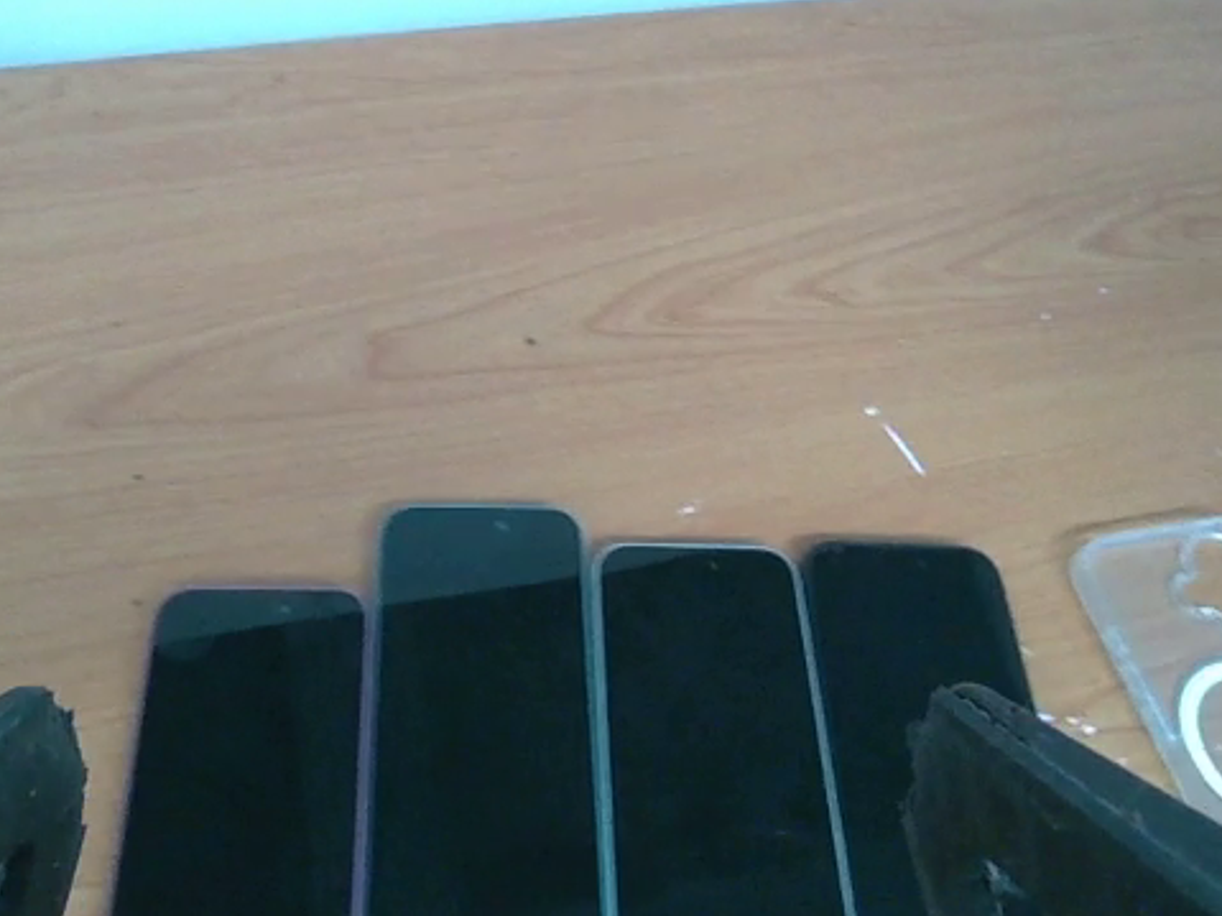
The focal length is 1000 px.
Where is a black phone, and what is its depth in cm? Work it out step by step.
Location: (720, 799)
Edges: (607, 772), (823, 764)
Apparent size = √((823 - 607)² + (772 - 764)²) = 216 px
Actual size ≈ 6.8 cm
Depth = focal length · actual size / apparent size = 1000 · 6.8 / 216 = 31.5 cm
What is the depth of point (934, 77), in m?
0.512
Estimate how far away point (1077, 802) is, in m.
0.069
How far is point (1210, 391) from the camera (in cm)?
41.1
